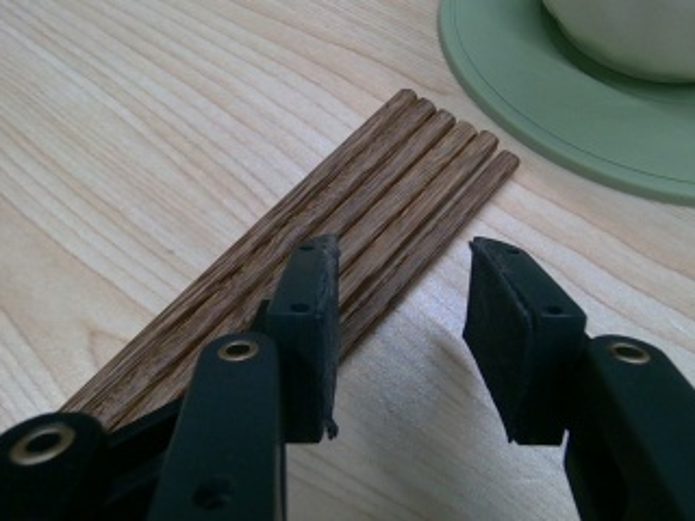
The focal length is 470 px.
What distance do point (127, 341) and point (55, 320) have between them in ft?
0.066

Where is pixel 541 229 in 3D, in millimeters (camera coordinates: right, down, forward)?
(56, -9, 133)

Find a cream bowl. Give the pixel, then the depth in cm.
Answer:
(689,33), 12.3 cm

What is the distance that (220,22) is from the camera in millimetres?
181

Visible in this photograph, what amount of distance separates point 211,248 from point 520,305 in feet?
0.287

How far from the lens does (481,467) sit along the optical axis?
0.102 metres

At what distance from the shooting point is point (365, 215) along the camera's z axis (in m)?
0.130

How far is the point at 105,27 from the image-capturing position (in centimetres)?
18.1

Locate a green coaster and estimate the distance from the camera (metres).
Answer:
(646, 140), 0.144 metres

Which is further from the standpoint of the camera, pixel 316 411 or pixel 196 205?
pixel 196 205

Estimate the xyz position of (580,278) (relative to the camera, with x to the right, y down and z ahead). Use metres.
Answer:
(0.063, 0.005, 0.125)

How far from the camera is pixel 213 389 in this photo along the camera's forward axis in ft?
0.200

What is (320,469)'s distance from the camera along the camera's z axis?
103 mm

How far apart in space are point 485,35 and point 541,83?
0.030m

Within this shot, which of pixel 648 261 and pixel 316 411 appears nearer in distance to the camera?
pixel 316 411

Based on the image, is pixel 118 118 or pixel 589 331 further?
pixel 118 118

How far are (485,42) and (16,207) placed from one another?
162 mm

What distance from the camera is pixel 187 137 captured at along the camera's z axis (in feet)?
0.498

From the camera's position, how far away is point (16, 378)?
0.374ft
